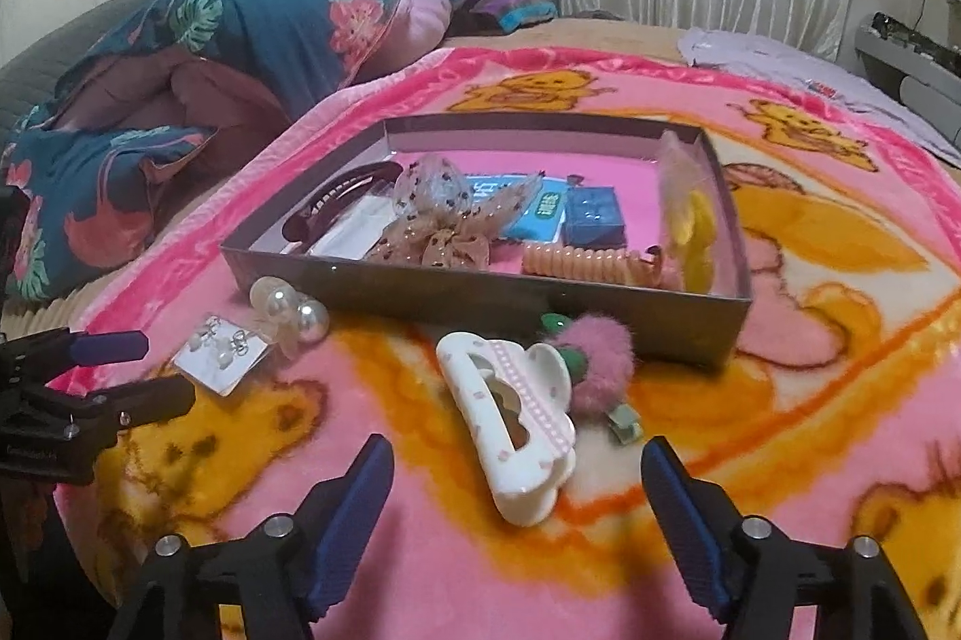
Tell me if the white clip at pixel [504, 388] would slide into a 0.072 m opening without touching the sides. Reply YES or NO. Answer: YES
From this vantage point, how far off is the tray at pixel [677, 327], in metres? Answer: About 0.164 m
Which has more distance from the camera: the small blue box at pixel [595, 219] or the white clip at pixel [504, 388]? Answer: The small blue box
